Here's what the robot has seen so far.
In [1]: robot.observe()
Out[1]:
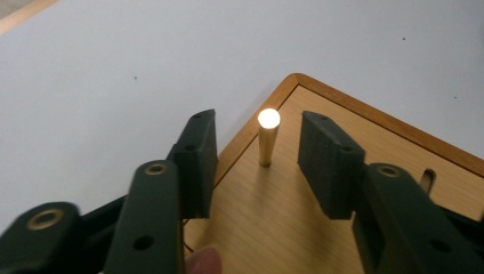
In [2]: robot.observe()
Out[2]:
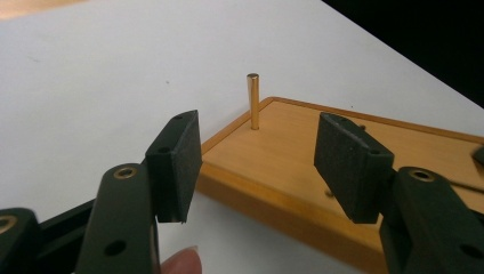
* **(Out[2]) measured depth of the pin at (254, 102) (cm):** 18.9
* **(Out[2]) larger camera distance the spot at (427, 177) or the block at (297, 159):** block at (297, 159)
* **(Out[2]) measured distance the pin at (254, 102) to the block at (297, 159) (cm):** 5.5
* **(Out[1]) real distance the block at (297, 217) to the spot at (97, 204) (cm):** 10.5
